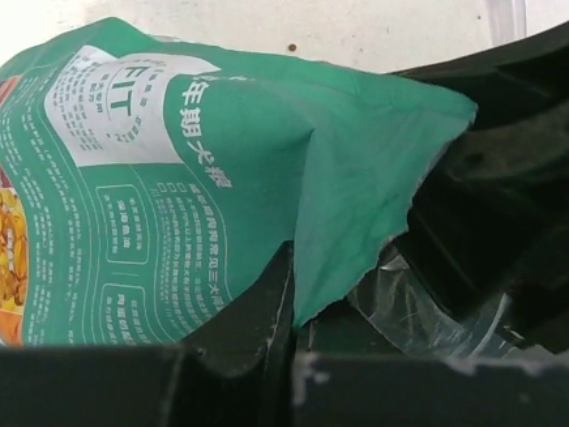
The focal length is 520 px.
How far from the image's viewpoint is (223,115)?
14.1 cm

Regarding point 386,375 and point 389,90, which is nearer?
point 386,375

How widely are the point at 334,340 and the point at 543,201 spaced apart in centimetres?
6.0

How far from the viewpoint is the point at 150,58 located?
0.18 metres

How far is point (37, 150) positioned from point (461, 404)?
0.684 feet

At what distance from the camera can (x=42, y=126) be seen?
202 millimetres

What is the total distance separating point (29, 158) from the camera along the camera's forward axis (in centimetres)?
21.0

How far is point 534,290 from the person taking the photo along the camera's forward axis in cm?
14.2

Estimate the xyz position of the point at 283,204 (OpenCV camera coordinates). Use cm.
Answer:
(0.0, -0.3, 14.1)

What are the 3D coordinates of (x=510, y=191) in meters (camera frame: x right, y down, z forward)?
(0.052, -0.005, 0.113)

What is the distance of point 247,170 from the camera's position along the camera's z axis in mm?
142

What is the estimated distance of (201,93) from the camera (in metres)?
0.15

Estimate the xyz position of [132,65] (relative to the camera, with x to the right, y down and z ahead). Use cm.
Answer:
(-5.1, -5.0, 17.5)

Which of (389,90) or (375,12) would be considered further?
(375,12)

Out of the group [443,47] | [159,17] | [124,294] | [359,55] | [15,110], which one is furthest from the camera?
[443,47]

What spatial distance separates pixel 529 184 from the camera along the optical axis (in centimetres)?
10.6

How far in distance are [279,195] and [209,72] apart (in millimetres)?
47

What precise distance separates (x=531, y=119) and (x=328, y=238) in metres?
0.05

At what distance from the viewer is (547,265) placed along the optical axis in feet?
0.40

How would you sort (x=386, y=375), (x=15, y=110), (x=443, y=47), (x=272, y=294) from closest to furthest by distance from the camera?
(x=386, y=375) < (x=272, y=294) < (x=15, y=110) < (x=443, y=47)

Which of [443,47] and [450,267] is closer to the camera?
[450,267]

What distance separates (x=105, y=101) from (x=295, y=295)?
11.0cm

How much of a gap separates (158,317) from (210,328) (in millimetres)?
85
